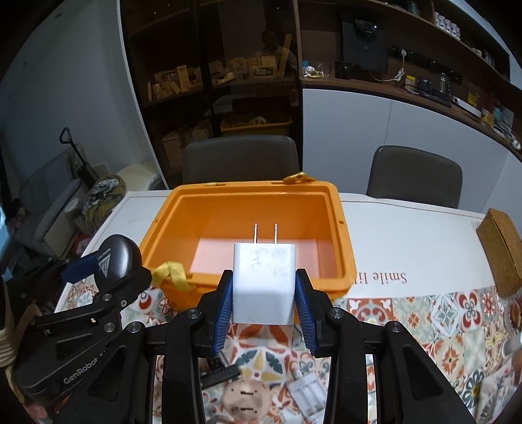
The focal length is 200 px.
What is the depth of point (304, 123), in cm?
75.9
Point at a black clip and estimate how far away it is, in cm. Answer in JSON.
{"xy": [222, 373], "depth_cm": 23.2}
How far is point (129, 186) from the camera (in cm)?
119.0
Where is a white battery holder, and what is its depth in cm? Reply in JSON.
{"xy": [308, 393], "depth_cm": 21.5}
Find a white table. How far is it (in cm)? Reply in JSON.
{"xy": [408, 222], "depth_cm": 43.1}
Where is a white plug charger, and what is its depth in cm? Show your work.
Position in the image: (263, 284)
Opposite edges: (233, 272), (295, 274)
Size in pixels = sqrt((295 - 233)^2 + (274 - 272)^2) = 62 px
Actual size: about 3.4 cm
Distance = focal length * actual size / size in pixels = 200 * 3.4 / 62 = 11.0 cm
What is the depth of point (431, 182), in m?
0.453
